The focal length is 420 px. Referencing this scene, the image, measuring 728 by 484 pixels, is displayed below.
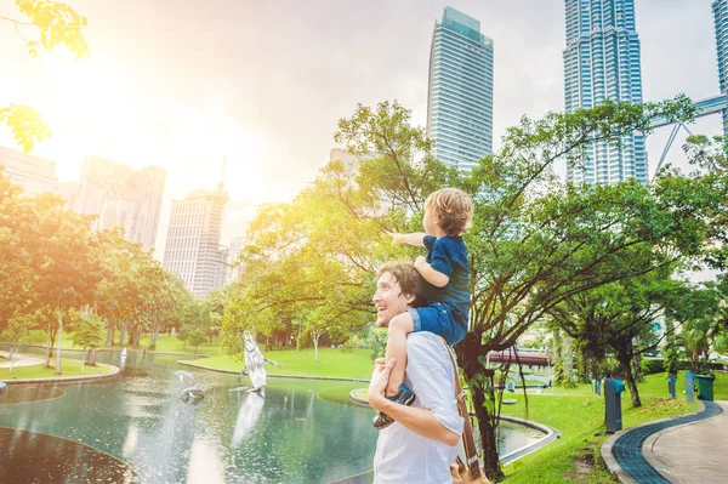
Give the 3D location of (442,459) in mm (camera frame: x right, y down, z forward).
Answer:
(312, 866, 1667)

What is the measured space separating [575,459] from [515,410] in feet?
43.5

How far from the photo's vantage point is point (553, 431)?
1630cm

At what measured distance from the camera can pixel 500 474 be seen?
358 inches

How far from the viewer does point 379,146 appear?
9359mm

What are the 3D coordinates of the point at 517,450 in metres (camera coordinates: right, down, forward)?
(4.98, 6.77, 13.56)

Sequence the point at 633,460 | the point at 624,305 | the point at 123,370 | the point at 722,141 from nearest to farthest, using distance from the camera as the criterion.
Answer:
the point at 633,460 < the point at 722,141 < the point at 624,305 < the point at 123,370

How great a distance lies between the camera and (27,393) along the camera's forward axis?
19516 millimetres

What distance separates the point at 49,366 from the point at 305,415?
17850 millimetres

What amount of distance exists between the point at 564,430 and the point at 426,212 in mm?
17272

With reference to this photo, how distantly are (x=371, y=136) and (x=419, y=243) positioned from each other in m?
7.22

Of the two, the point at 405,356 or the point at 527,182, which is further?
the point at 527,182

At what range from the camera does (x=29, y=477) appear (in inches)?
380

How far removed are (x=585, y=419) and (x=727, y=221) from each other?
8.50 m

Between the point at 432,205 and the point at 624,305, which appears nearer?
the point at 432,205

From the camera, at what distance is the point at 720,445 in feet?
28.2

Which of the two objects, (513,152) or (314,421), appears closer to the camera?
(513,152)

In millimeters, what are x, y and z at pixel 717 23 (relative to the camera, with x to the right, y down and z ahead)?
(34474, -21287, 40750)

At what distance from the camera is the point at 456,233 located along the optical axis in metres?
2.11

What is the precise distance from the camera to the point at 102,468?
35.2 feet

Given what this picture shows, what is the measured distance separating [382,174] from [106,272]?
23466 millimetres

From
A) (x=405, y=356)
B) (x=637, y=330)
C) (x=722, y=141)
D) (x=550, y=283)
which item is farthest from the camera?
(x=637, y=330)

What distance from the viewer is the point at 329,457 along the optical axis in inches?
521
